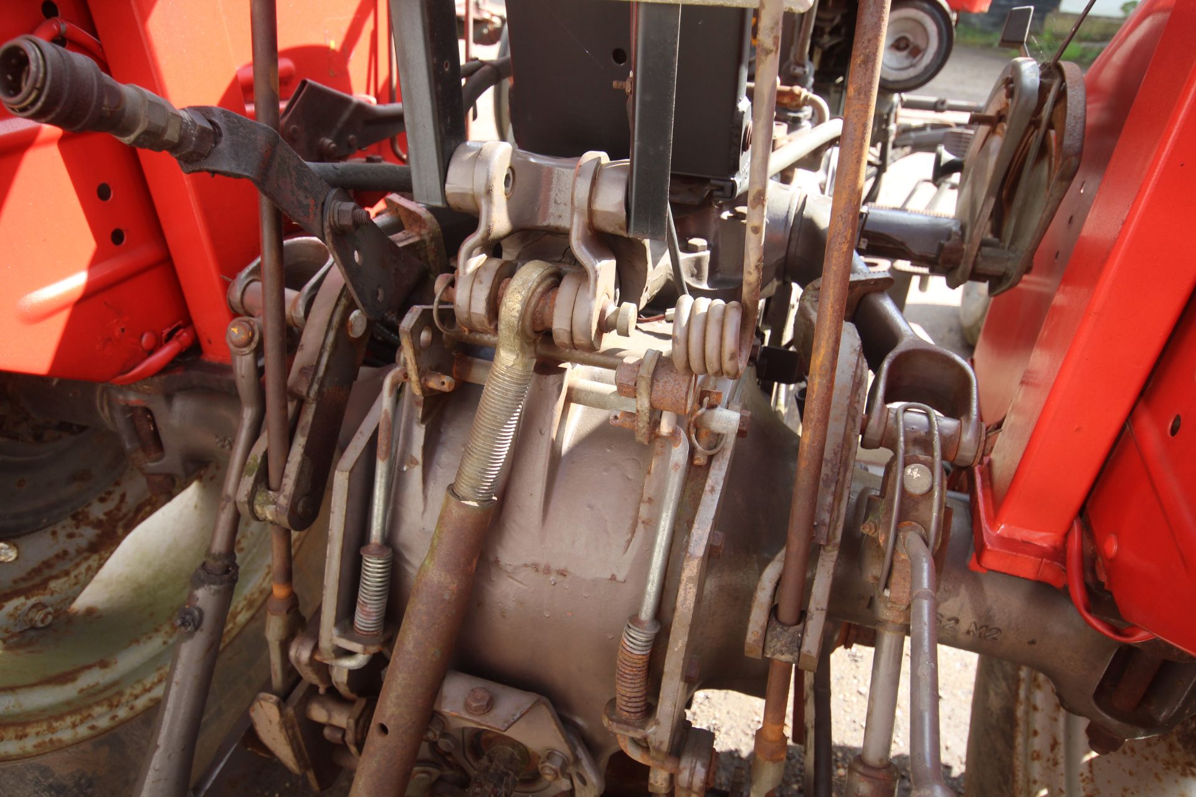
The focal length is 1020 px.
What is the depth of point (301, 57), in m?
1.164
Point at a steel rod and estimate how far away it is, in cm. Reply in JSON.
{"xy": [666, 515], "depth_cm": 84.3}
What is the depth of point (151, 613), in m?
1.255
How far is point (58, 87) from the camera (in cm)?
63.1
